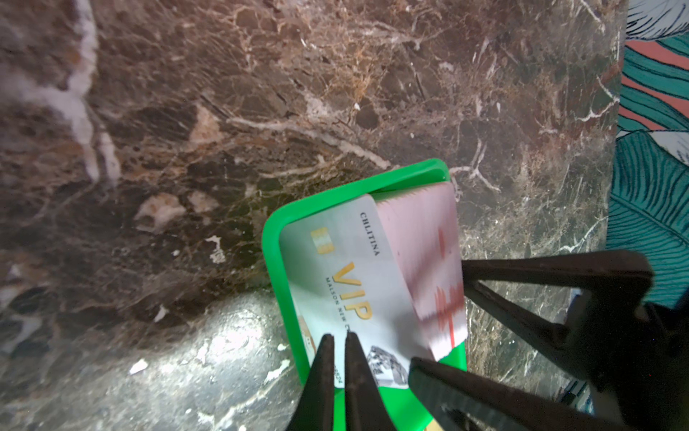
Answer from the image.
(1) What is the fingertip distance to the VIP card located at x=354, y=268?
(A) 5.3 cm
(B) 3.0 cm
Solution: (B)
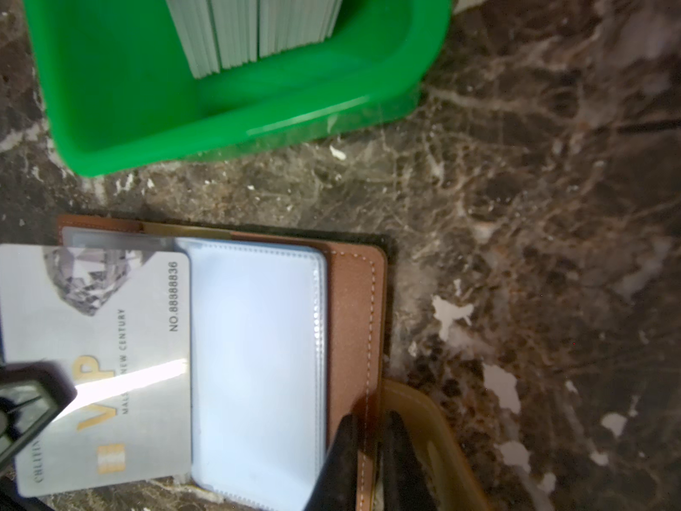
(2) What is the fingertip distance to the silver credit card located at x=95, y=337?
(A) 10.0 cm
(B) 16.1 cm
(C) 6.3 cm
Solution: (A)
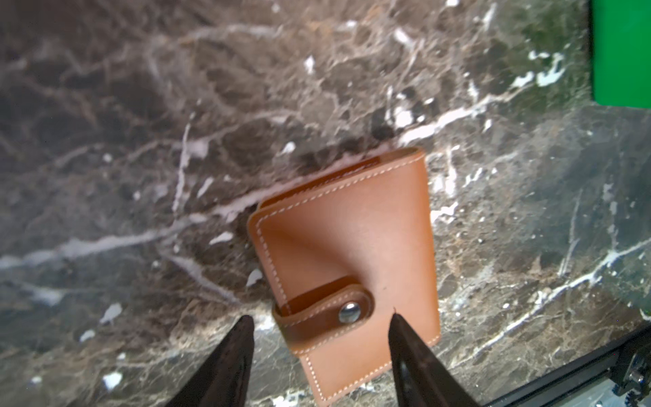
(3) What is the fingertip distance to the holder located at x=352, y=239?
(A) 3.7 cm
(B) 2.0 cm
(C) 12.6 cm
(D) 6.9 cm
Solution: (A)
